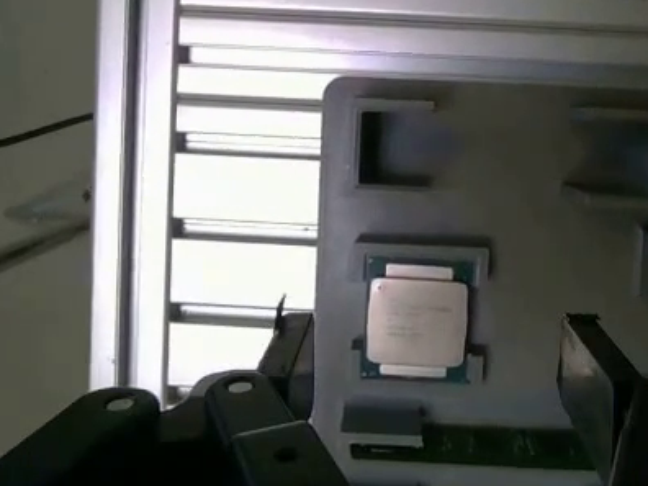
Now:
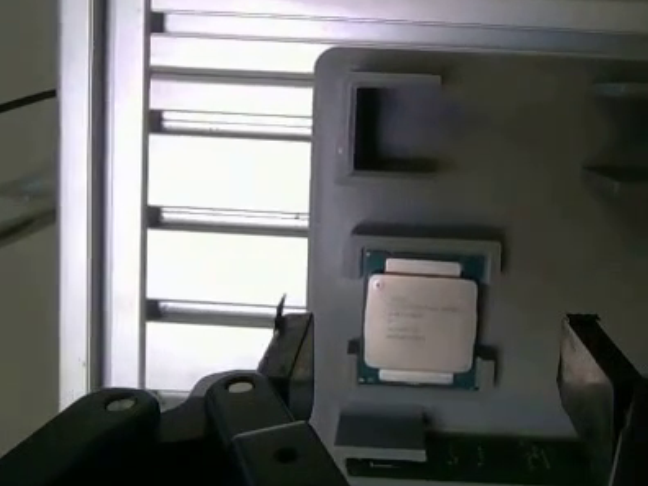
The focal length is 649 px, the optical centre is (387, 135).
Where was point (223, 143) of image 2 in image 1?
[242, 161]
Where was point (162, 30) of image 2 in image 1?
[188, 61]
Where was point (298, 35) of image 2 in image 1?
[310, 66]
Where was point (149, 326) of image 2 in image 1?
[172, 327]
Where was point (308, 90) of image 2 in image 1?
[318, 114]
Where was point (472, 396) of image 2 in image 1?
[464, 389]
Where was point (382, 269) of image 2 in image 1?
[383, 273]
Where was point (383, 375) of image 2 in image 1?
[384, 370]
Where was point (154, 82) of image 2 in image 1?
[180, 107]
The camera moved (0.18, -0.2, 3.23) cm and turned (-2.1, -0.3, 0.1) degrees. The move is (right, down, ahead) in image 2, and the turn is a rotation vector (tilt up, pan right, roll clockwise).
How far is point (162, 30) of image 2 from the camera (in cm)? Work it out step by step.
Same point in image 1: (188, 61)
Lens distortion: small
Corrected for the turn = (188, 61) rotated by (2.1, 0.3, -0.1) degrees = (191, 37)
Disparity in x = 191 - 162 = 29 px
Pixels from centre = 191 - 387 = -196 px
Depth = (focal length * move right - pixels from centre * move ahead) / disparity = (649 * 0.18 - (-196) * 3.23) / 29 = (116.82 - (-633.08)) / 29 = 749.9 / 29 = 25.9 cm
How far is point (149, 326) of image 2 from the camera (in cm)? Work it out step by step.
Same point in image 1: (172, 327)
Lens distortion: small
Corrected for the turn = (172, 327) rotated by (2.1, 0.3, -0.1) degrees = (178, 301)
Disparity in x = 178 - 149 = 29 px
Pixels from centre = 178 - 387 = -209 px
Depth = (focal length * move right - pixels from centre * move ahead) / disparity = (649 * 0.18 - (-209) * 3.23) / 29 = (116.82 - (-675.07)) / 29 = 791.89 / 29 = 27.3 cm
